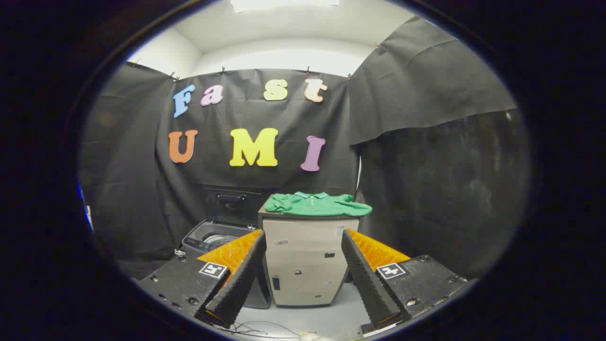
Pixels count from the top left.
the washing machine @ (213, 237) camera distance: 23.7 inches.
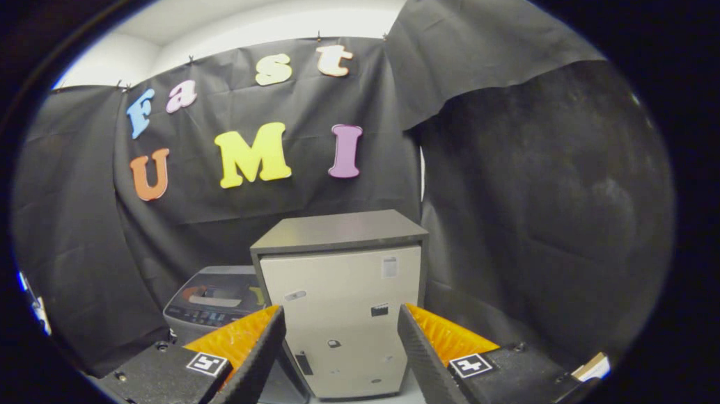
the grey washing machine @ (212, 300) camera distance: 20.3 inches.
